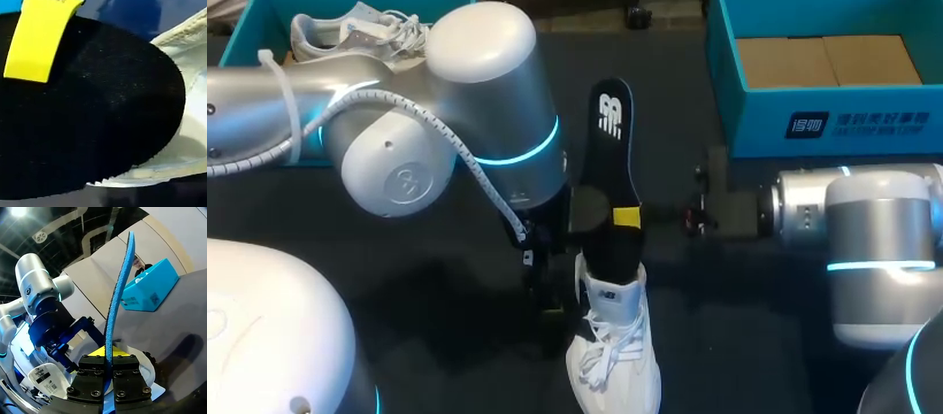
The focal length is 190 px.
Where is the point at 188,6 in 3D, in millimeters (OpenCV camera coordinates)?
(102, -141, 223)

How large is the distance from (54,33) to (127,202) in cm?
15.5

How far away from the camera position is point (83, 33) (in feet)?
0.296

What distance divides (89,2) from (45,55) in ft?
0.841

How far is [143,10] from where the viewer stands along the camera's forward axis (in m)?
0.242

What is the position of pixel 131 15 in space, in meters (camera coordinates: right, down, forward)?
(0.029, -0.122, 0.244)

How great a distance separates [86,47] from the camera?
9.0 centimetres

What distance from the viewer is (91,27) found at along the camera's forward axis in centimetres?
9.1

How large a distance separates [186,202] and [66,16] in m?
0.169

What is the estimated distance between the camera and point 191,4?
8.83 inches

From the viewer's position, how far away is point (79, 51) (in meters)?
0.089

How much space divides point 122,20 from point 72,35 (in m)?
0.180

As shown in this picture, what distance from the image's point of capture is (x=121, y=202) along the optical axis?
0.540 feet

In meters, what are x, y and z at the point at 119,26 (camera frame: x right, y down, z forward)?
(0.014, -0.103, 0.242)

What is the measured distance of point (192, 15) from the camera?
21.5 centimetres

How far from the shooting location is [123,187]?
0.166 meters

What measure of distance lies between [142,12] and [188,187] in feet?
0.745
